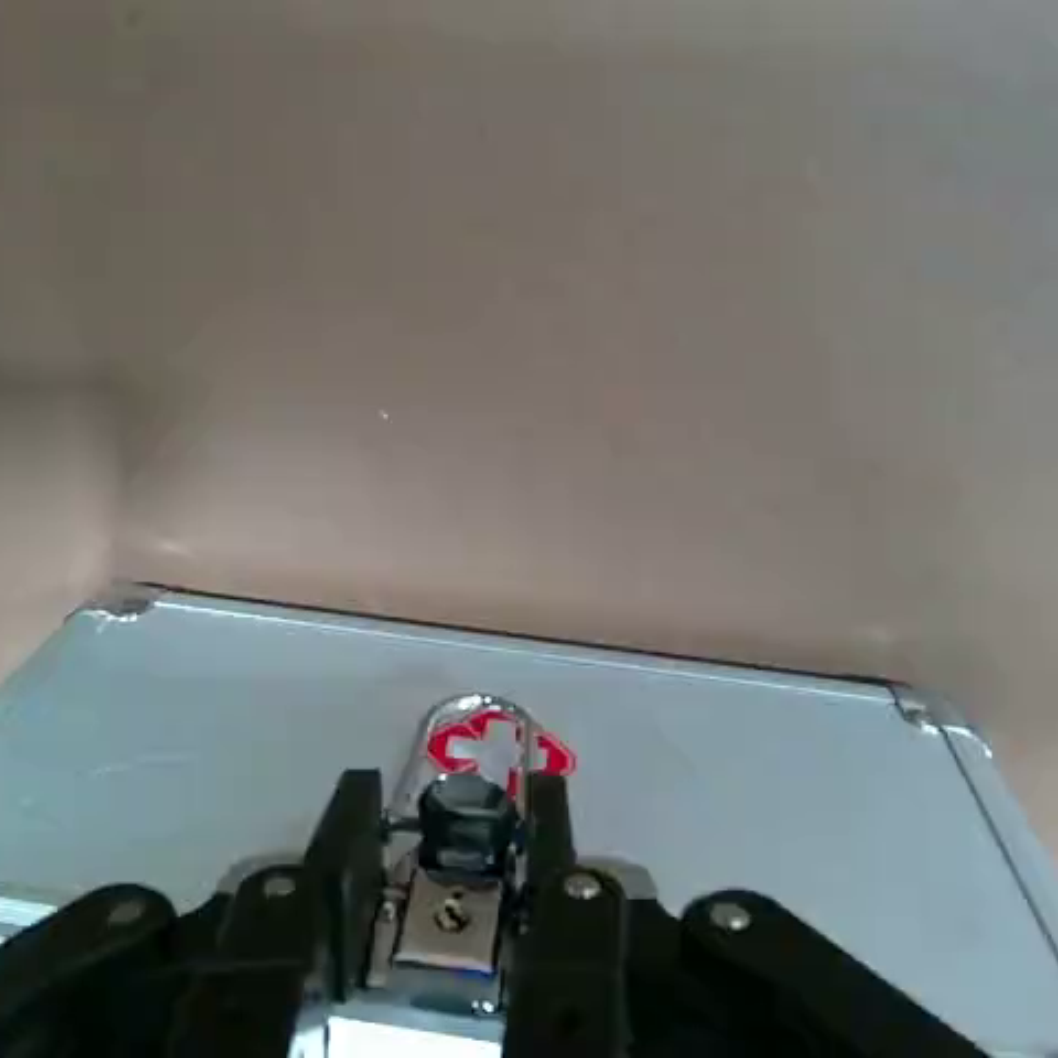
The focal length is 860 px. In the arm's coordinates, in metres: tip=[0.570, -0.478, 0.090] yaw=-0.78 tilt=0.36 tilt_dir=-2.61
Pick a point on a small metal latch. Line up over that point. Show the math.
Small metal latch: at (450, 922)
Where the gripper would land: (456, 818)
Gap right in the picture ≈ 0.002 m
Gap up in the picture ≈ 0.001 m
Picture right, in the arm's axes = (cos(yaw), sin(yaw)) = (cos(-0.78), sin(-0.78)) = (0.711, -0.703)
Picture up, in the arm's axes = (-sin(yaw), cos(yaw)) = (0.703, 0.711)
Move = gap right × picture right + gap up × picture up = 0.002 × (0.711, -0.703) + 0.001 × (0.703, 0.711) = (0.002, -0.001) m
Target = tip + move = (0.570, -0.478) + (0.002, -0.001) = (0.572, -0.479) m
Distance to move = √(0.002² + (-0.001)²) = 0.002 m
Already lined up (within 0.02 m)? 0.002 < 0.02, so yes
